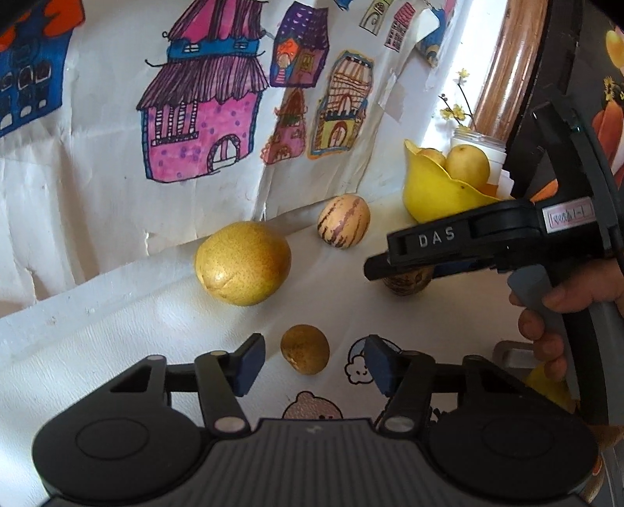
The white desk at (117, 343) has a depth from the camera of 133 mm.
The real-world width of the small brown fruit is close to 25 mm.
The z-distance from the camera to the small brown fruit is 151 mm.
A string stretched from the pear at (243, 263) to the white desk would measure 89 mm.
